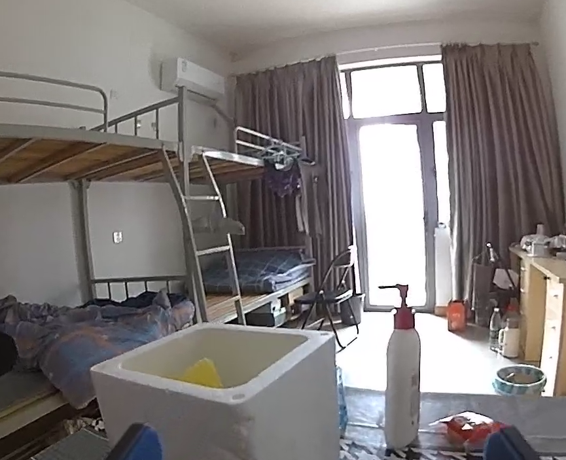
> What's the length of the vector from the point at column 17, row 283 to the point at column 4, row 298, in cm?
19 centimeters.
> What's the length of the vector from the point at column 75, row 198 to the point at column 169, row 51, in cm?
183 centimeters.
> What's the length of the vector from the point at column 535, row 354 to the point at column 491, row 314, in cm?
75 centimeters.
